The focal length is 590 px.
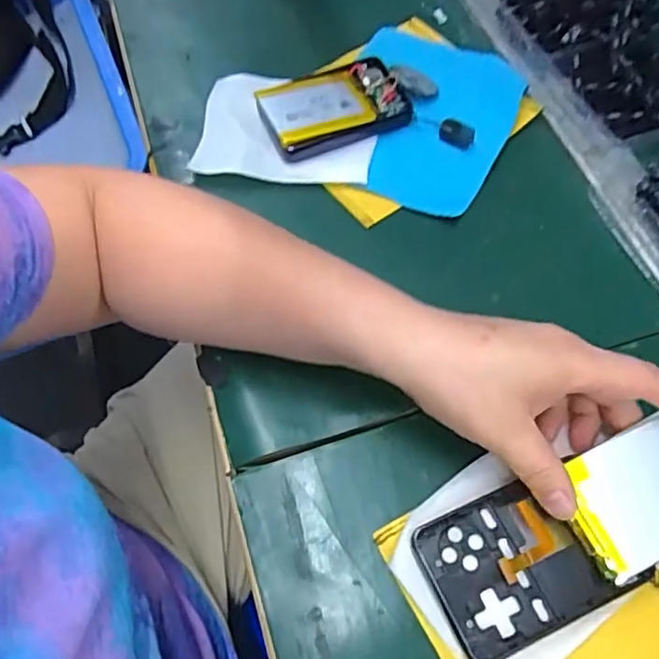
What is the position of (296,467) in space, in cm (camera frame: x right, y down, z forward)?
(-1.9, 8.1, 34.2)

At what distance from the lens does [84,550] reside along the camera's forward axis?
0.28 meters

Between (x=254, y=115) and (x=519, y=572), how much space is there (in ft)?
1.23

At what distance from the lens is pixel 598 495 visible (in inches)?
11.85

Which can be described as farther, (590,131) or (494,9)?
(494,9)

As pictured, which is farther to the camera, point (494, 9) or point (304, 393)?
point (494, 9)

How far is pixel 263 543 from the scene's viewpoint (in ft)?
1.05

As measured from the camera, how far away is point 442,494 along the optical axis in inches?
12.81

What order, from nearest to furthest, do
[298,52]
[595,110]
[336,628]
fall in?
[336,628] < [595,110] < [298,52]

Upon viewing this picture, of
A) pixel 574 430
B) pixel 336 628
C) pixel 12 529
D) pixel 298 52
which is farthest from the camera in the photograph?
pixel 298 52

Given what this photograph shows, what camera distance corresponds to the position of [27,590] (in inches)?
9.39

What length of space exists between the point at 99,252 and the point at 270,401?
0.431 ft

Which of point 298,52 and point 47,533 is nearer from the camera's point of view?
point 47,533

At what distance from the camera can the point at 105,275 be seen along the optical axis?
34.5 centimetres

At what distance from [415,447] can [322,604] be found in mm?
102

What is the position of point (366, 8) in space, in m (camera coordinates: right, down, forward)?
(0.035, -0.299, 0.579)

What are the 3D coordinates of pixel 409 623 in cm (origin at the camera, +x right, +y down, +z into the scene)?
(4.1, 15.3, 29.8)

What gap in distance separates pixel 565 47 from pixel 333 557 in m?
0.42

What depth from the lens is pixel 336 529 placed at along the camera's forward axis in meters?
0.32

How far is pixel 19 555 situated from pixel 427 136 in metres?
0.38

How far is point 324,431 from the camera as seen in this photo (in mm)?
351

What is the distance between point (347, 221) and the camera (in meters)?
0.43

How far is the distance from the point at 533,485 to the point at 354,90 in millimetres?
336
